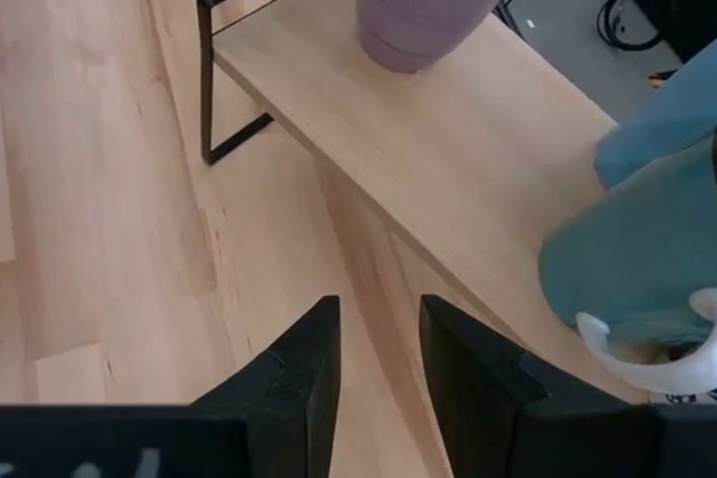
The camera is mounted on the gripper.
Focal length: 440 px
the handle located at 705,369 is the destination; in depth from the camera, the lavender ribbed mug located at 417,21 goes closer
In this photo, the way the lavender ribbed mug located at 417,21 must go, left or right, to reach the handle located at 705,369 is right.
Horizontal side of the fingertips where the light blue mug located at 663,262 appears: right
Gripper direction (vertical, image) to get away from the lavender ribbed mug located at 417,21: down.
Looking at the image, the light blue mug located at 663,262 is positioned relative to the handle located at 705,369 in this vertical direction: up.
